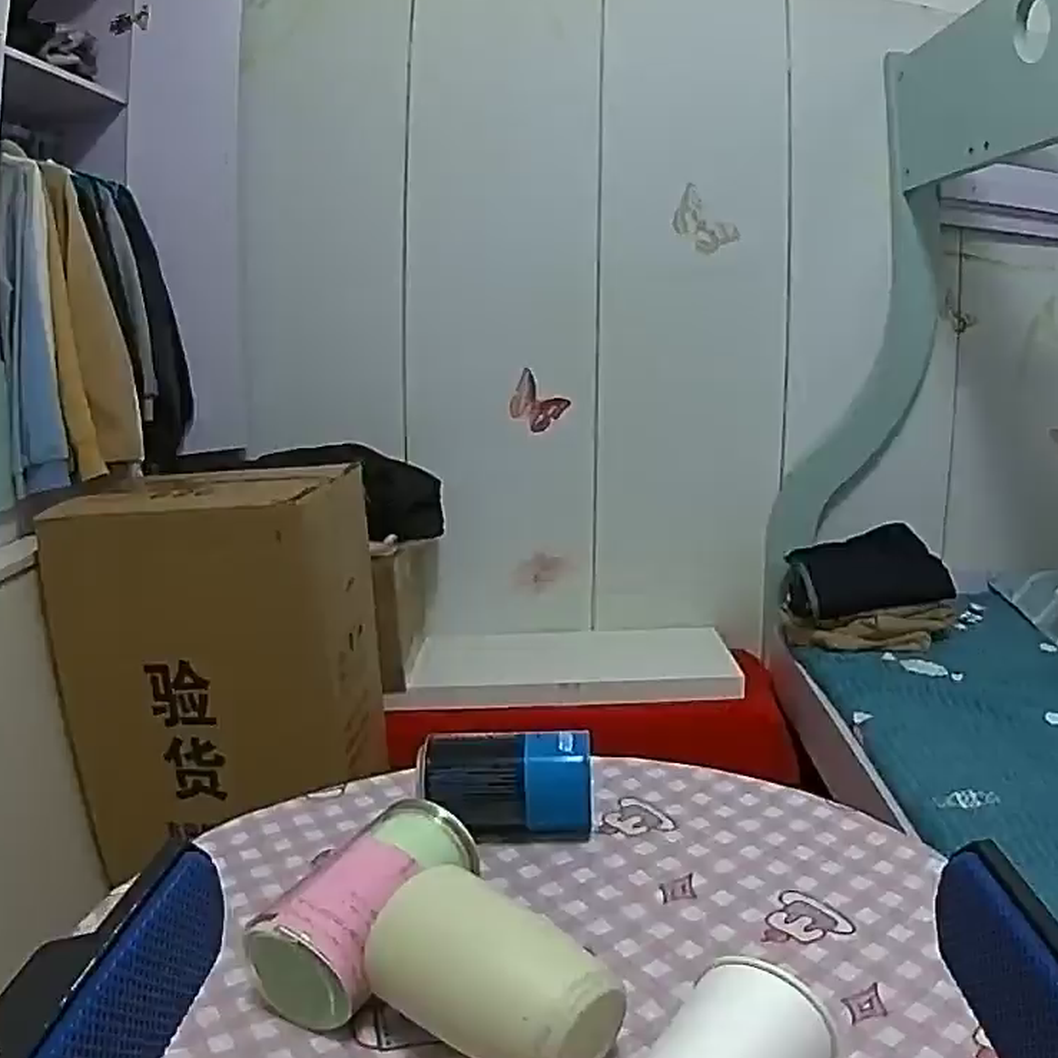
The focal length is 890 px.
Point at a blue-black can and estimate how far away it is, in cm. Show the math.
Location: (524, 783)
Endpoints: (418, 787), (590, 783)
Size in the image = sqrt((590 - 418)^2 + (787 - 783)^2) = 172 px
Real size: about 11.0 cm
Depth = focal length * real size / size in the image = 890 * 11.0 / 172 = 56.9 cm
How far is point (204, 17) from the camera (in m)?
1.451
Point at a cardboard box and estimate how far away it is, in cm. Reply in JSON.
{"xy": [206, 609], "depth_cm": 114.5}
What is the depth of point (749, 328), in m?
1.769
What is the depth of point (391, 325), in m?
1.739
